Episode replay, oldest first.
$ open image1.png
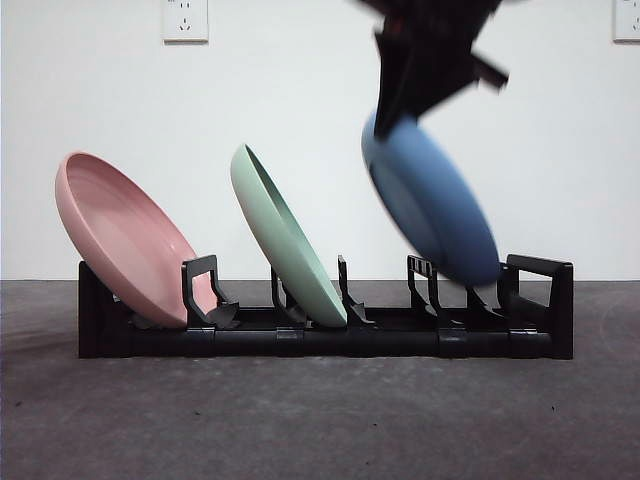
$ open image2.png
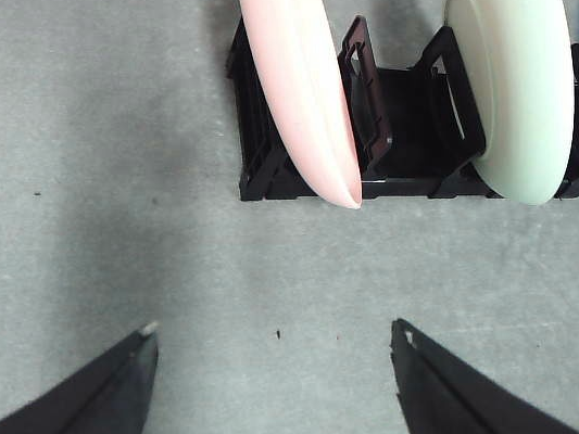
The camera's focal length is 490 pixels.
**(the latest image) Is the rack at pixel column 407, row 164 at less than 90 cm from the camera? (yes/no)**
Yes.

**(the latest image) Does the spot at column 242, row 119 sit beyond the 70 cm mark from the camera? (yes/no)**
No.

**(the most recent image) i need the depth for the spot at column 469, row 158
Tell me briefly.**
Somewhere near 35.8 cm.

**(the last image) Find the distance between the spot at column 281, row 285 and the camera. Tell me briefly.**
34.3 cm or so.

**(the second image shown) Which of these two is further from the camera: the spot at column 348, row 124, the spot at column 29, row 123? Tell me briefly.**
Probably the spot at column 29, row 123.

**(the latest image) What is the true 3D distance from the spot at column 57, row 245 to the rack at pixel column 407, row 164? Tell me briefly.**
I'd say 26.3 cm.

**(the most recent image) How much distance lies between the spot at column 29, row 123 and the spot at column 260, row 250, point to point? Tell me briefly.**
Somewhere around 17.8 cm.

